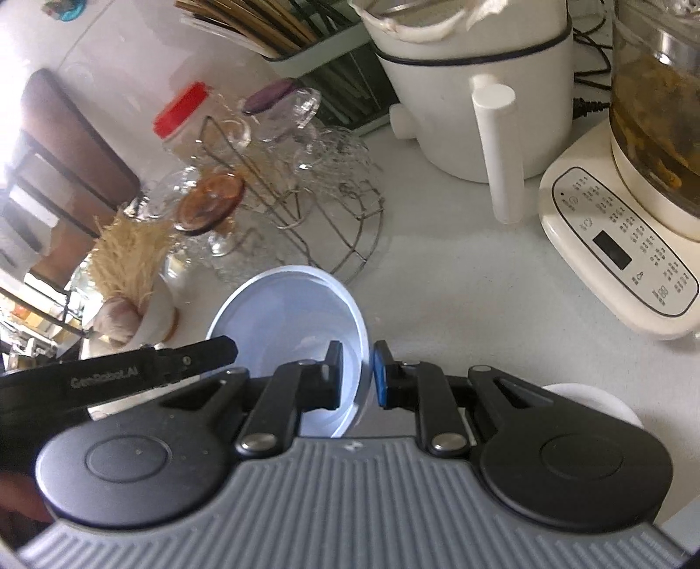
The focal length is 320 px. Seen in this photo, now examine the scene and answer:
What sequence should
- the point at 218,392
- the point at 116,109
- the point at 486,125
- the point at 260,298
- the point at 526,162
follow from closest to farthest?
the point at 218,392 → the point at 486,125 → the point at 260,298 → the point at 526,162 → the point at 116,109

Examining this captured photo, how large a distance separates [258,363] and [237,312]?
0.035 meters

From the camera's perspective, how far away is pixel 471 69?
0.167 meters

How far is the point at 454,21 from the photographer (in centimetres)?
14.0

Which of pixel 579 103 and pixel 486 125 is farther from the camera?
pixel 579 103

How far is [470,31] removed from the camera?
0.144 m

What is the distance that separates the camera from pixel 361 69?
12.09 inches

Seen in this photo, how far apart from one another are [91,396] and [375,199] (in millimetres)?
288

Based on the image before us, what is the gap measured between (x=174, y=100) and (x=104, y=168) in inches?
6.01

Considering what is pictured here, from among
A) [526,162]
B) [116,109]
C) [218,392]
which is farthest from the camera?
[116,109]

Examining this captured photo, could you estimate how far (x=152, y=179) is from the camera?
1.436 feet

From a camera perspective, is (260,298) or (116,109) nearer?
(260,298)

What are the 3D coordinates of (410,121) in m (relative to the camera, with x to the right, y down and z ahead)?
(0.055, -0.144, 0.285)

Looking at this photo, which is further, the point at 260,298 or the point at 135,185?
the point at 135,185

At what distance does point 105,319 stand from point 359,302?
0.288 meters

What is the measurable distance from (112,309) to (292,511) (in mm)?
363

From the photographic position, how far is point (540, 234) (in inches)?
9.07

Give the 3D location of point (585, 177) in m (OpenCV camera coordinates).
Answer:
(0.181, -0.072, 0.196)

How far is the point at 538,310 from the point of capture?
0.678 feet

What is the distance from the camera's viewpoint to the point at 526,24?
13.1 centimetres

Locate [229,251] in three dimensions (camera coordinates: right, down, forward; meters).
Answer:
(-0.096, -0.014, 0.237)

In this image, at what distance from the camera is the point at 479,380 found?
82 millimetres

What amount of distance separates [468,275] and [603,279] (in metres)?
0.108
